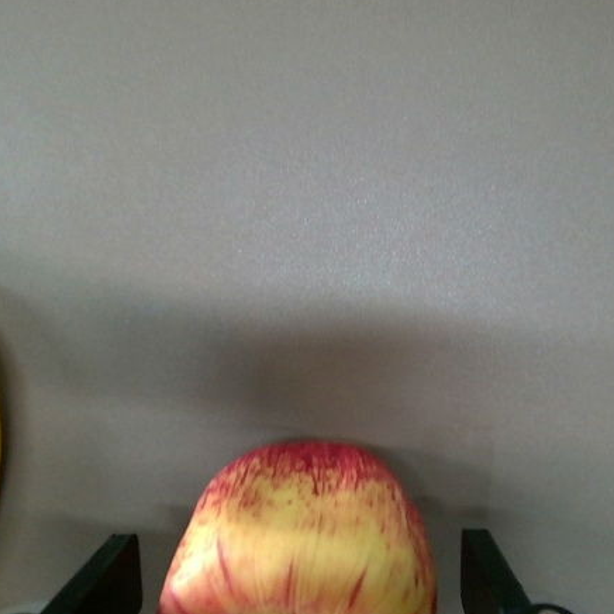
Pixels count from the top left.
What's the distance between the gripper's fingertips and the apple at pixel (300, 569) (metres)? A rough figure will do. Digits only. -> 0.05
